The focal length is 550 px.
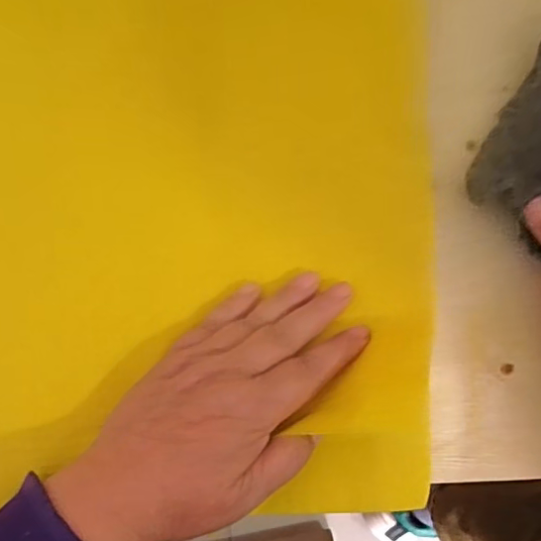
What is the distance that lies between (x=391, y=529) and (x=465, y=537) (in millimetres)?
131

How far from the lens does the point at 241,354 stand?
0.26m

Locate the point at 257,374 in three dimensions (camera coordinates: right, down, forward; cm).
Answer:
(-0.8, 5.1, 25.6)

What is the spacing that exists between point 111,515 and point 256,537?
19.98 inches

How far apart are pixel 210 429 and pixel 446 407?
5.49 inches

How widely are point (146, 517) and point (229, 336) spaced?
9.6cm

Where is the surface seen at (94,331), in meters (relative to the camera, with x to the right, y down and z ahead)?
(-0.095, 0.034, 0.285)

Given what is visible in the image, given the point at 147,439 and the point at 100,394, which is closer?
the point at 147,439

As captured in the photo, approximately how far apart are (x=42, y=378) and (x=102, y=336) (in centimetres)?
4.0

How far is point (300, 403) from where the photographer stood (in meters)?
0.26

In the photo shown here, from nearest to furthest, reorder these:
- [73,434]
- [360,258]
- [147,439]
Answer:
[147,439], [73,434], [360,258]

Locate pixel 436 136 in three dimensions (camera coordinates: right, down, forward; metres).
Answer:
(0.091, -0.070, 0.350)

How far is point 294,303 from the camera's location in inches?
11.27

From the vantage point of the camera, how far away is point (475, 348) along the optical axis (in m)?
0.31

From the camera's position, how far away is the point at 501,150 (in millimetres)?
328

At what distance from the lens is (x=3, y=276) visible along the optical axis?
294mm

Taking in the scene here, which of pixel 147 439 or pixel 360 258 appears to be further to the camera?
pixel 360 258

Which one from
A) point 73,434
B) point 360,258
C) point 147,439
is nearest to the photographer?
point 147,439

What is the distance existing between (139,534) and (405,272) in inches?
7.27

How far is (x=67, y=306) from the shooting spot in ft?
0.95

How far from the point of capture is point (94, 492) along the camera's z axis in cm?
22.6

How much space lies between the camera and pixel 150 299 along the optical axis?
29.4 centimetres
